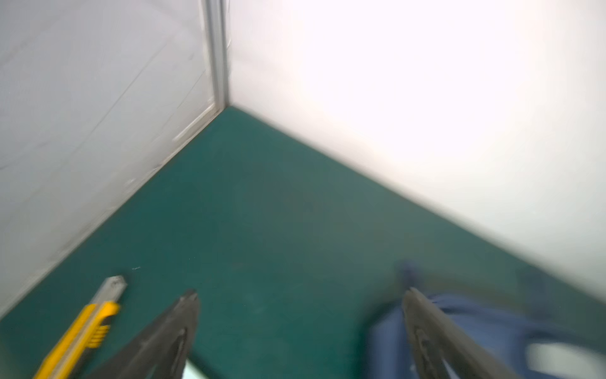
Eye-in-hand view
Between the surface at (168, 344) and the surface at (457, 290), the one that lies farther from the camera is the surface at (457, 290).
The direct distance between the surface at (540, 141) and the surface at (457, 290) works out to 0.250 m.
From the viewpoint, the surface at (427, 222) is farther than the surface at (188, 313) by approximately 0.354 m.
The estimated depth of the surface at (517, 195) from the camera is 0.370 m.
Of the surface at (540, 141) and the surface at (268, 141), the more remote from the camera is the surface at (268, 141).
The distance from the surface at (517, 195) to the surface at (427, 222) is 0.146 m.
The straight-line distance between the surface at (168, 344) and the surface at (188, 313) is 0.013 m.
